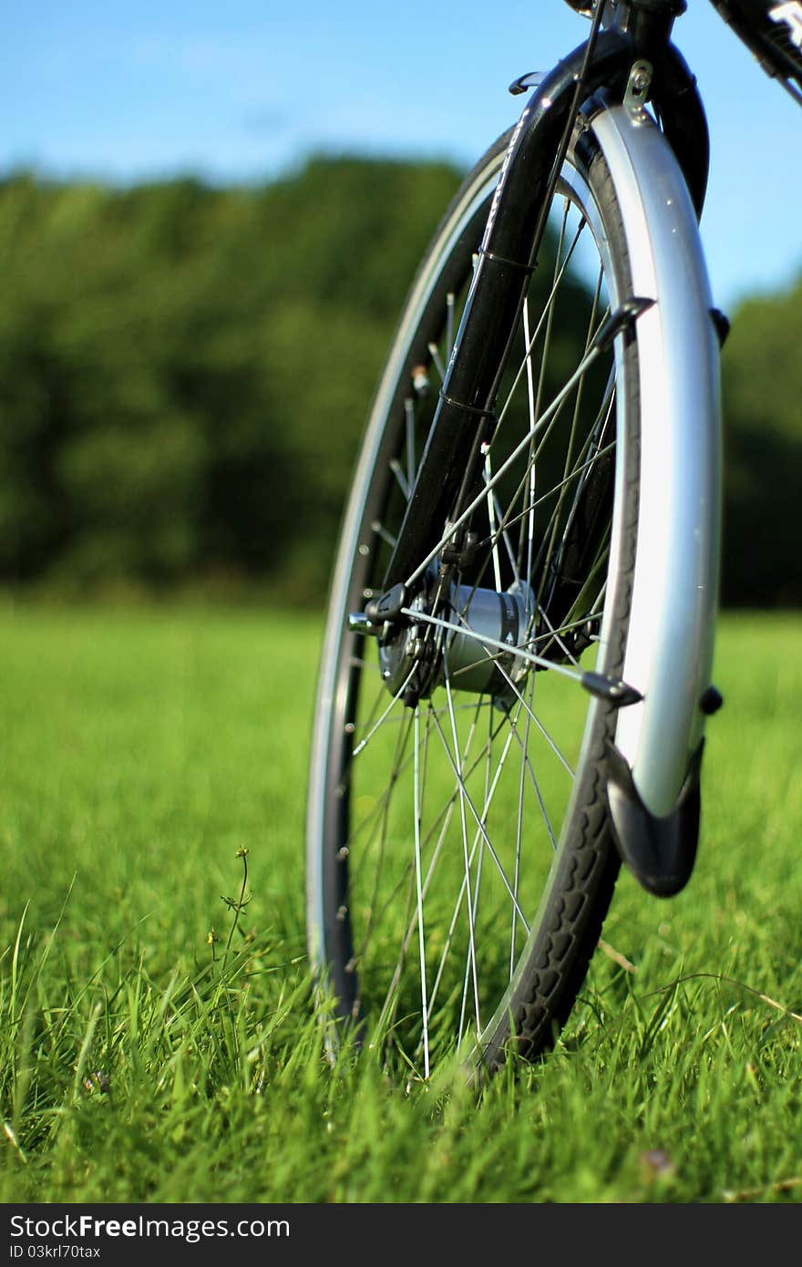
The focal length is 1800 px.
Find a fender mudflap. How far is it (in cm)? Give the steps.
Pixel: (652, 832)
Endpoints: (612, 744), (673, 896)
Apparent span = √((673 − 612)² + (896 − 744)²) = 164 px
True span ≈ 8.9 cm
Distance from the camera = focal length × true span ÷ apparent span = 1800 × 8.9 ÷ 164 = 97.7 cm
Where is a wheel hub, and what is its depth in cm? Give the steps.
Pixel: (457, 642)
Endpoints: (380, 665), (531, 620)
Apparent span = √((531 − 380)² + (665 − 620)²) = 158 px
True span ≈ 10.7 cm
Distance from the camera = focal length × true span ÷ apparent span = 1800 × 10.7 ÷ 158 = 121.9 cm
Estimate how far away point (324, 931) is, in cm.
146.8
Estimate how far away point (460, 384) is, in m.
1.213
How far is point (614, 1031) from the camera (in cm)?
119.7
